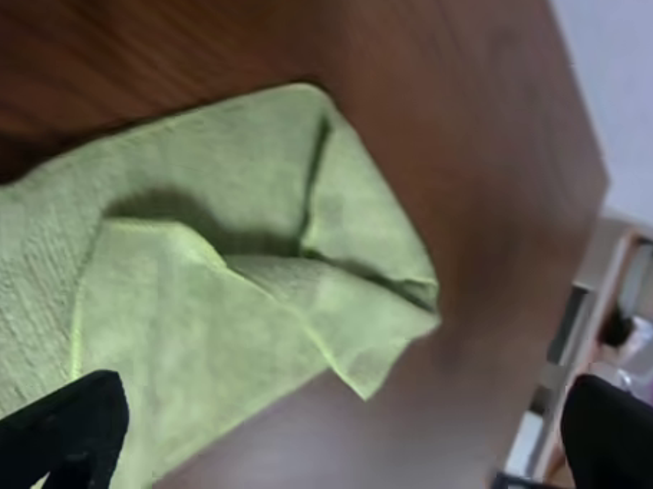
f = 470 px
Query: The cloth at (197, 260) sideways from the fingers: how far? Answer in millimeters.
Result: 65 millimetres left
Query: Tool tip moves 60 millimetres along its heading. Still short of the cloth at (197, 260) afterwards?
Result: yep
